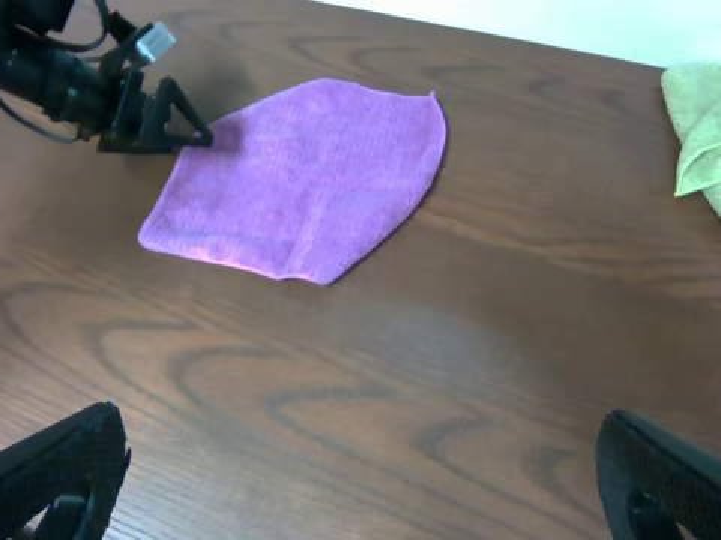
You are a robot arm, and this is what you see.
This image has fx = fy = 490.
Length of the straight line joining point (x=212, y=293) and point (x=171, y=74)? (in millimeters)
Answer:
345 mm
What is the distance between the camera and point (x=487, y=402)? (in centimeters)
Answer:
42.9 cm
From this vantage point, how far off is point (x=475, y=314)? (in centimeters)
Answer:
47.0 cm
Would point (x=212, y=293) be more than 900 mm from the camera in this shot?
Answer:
no
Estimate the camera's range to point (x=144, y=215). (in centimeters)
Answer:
53.5 cm
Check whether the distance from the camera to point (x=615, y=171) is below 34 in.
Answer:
yes
